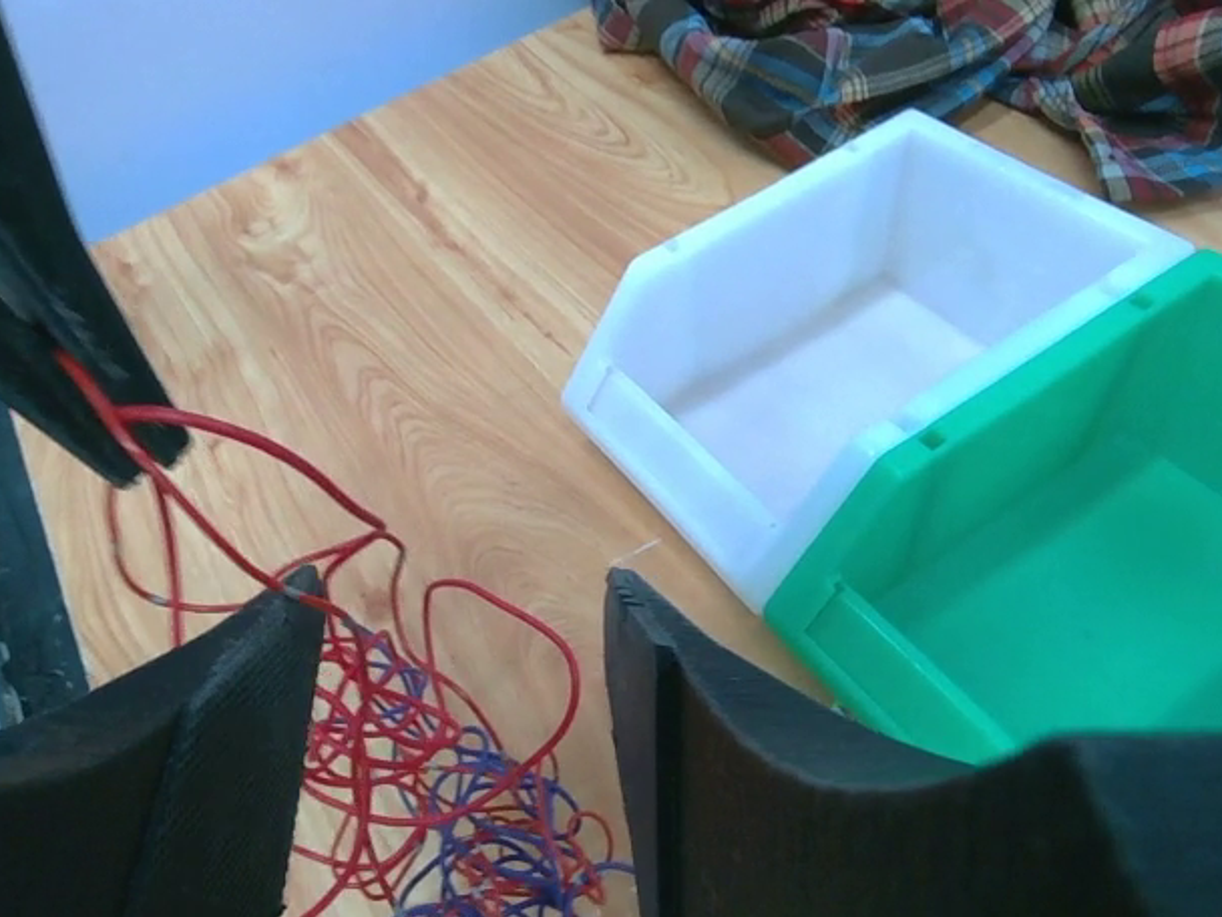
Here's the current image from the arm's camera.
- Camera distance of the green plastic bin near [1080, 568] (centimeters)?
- 30.1 cm.
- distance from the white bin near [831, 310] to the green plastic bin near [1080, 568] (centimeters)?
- 15.2 cm.
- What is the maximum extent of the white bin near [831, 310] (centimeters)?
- 18.6 cm.
